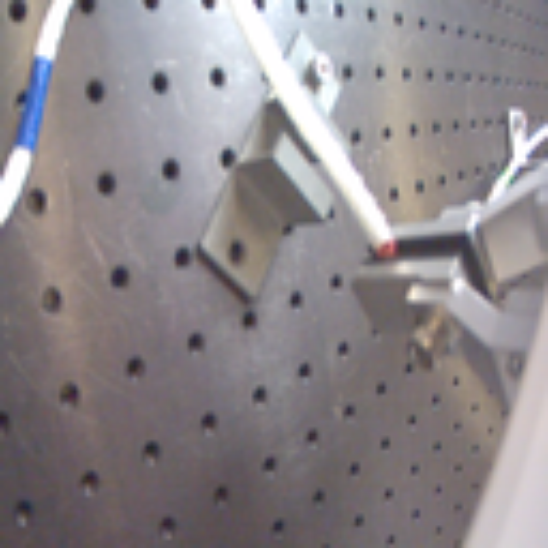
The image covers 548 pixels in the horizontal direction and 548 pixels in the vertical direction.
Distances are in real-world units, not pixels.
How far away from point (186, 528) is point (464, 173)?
0.762 ft

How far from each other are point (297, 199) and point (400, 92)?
0.11 meters

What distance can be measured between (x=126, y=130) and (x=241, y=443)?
101mm

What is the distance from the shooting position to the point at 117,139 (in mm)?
144

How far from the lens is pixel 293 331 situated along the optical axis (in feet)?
0.63

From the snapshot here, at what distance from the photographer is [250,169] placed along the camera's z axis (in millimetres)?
165

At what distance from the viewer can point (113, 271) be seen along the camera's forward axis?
0.521 feet

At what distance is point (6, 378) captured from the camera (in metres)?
0.12

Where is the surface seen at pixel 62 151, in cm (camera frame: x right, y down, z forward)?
(-7.0, -3.1, 13.3)

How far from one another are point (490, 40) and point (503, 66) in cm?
2.0

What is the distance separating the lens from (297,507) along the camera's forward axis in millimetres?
196

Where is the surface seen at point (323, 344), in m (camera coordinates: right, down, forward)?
(0.020, 0.023, 0.203)

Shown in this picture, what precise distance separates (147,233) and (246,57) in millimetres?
68

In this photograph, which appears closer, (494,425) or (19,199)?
(19,199)

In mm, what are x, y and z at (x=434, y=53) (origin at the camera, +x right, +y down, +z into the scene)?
(97, -105, 255)

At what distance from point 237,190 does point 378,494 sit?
14.7cm

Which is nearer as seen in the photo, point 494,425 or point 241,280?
point 241,280

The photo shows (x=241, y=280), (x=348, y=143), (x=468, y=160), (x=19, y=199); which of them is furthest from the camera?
(x=468, y=160)

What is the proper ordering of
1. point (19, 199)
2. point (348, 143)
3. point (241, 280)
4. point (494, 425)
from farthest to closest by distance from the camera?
point (494, 425), point (348, 143), point (241, 280), point (19, 199)

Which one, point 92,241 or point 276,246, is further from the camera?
point 276,246

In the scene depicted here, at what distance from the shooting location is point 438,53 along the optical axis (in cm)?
25.9

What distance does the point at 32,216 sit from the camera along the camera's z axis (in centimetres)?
12.8

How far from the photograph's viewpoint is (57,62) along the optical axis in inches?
5.12
